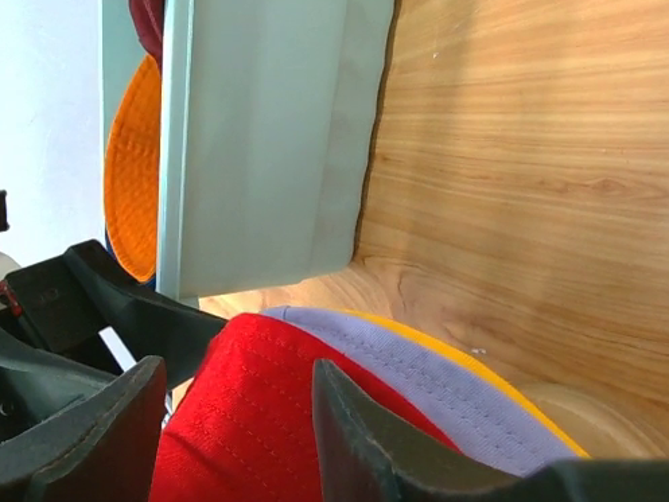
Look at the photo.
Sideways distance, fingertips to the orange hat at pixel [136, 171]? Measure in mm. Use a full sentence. Laterally, the orange hat at pixel [136, 171] lies away from the gripper tips by 94 millimeters to the left.
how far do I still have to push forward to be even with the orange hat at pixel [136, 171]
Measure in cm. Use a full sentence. The gripper's remaining advance to be level with the orange hat at pixel [136, 171] is 27.5 centimeters.
